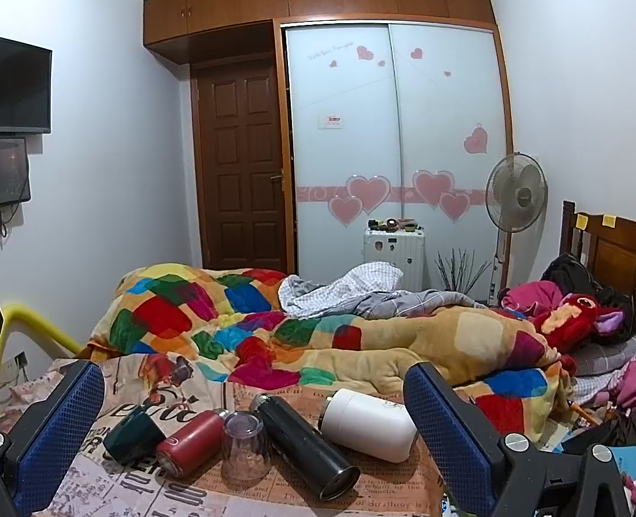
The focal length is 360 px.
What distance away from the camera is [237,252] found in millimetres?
3052

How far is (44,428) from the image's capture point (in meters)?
0.06

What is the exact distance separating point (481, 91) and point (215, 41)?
6.303ft

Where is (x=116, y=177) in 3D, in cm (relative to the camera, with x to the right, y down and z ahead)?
(-122.3, -51.7, 191.4)

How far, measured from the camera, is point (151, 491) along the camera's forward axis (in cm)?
36.9

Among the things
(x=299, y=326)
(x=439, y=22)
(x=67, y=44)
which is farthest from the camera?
(x=439, y=22)

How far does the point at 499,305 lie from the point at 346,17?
191.4 centimetres

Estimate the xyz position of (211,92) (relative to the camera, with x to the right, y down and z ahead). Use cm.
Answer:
(-86.0, -144.6, 274.9)

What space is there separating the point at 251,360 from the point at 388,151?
68.76 inches

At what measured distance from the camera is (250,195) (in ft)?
9.58

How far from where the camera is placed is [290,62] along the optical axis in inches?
82.58

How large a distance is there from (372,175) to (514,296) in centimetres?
120.7

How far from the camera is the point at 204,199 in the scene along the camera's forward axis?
2.97 metres

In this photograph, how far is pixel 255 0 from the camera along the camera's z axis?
1957 millimetres

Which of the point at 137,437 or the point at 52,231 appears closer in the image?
the point at 137,437

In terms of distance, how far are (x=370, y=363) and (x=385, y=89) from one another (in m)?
1.86

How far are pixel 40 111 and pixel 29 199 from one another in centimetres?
41.9

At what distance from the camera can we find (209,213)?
2995mm

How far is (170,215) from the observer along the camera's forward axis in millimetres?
2676

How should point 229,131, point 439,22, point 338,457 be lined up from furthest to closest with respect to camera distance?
point 229,131 > point 439,22 > point 338,457

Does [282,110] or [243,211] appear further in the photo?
[243,211]

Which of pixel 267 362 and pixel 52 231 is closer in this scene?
pixel 267 362

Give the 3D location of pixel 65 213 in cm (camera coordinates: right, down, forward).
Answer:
(-125.0, -23.7, 145.5)
